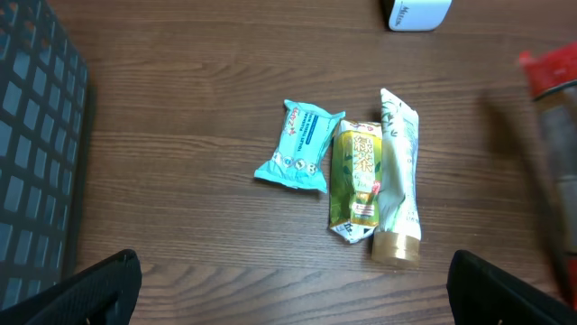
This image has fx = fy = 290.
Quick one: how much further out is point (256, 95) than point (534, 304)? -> 35.5 centimeters
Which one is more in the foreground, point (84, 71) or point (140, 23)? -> Point (84, 71)
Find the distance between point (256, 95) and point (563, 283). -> 43.5 centimeters
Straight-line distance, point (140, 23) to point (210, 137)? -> 24.7 centimeters
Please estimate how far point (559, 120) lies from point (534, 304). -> 34.5 centimeters
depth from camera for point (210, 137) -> 38.7 centimeters
